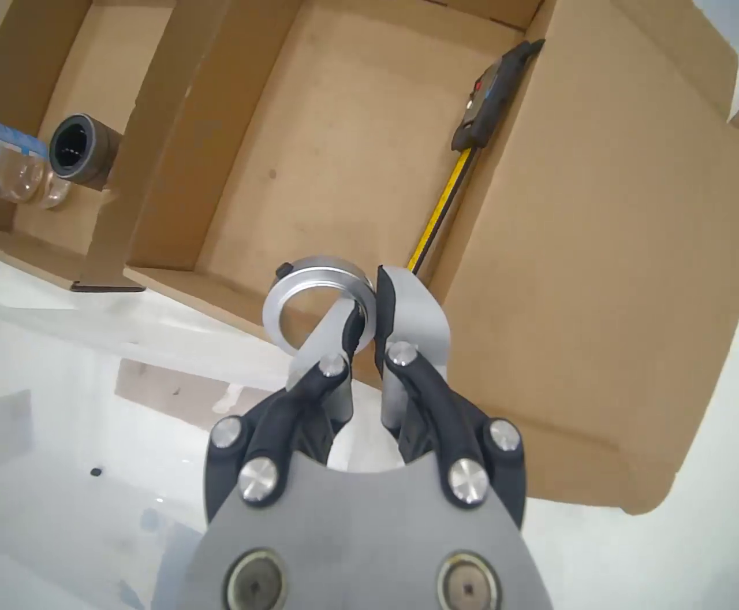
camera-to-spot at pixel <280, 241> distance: 24 centimetres.
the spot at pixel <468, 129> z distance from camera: 18 centimetres.
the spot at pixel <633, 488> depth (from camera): 18 centimetres.
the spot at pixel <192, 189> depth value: 21 centimetres.
